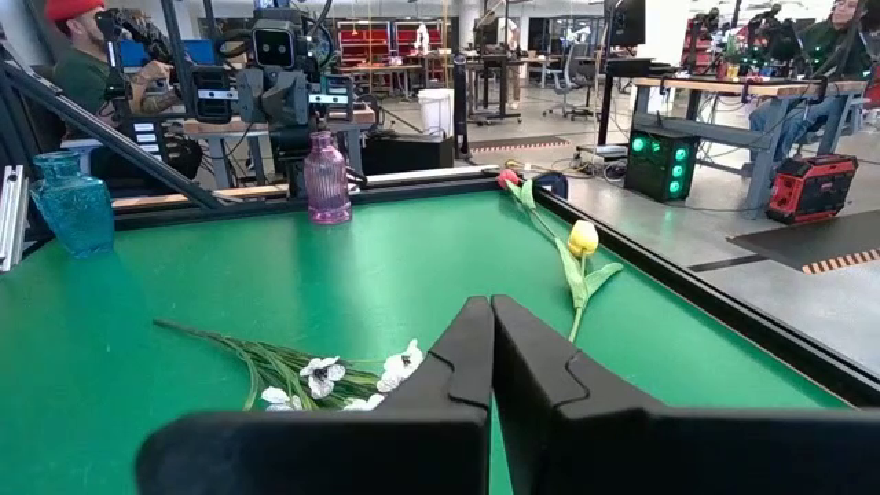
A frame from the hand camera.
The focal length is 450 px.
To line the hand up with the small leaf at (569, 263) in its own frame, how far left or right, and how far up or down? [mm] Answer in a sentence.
Move 127 mm to the right and 128 mm down.
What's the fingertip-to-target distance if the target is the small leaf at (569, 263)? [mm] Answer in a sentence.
I'd put it at 384 mm.
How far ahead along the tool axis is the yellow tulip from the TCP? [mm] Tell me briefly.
388 mm forward.
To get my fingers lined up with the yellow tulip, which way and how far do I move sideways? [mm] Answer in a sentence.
It's 156 mm to the right.
